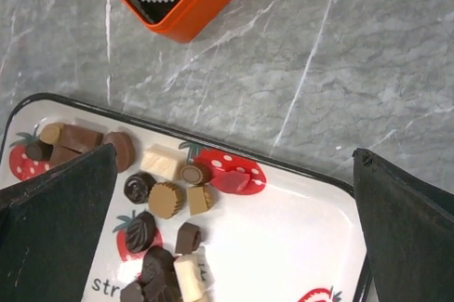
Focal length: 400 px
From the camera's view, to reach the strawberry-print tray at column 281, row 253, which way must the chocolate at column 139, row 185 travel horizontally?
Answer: right
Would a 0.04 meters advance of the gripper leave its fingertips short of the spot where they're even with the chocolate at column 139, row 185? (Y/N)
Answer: Y
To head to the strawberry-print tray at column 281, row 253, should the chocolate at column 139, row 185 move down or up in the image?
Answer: down
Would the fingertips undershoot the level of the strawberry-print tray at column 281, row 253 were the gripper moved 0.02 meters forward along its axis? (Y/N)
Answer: Y
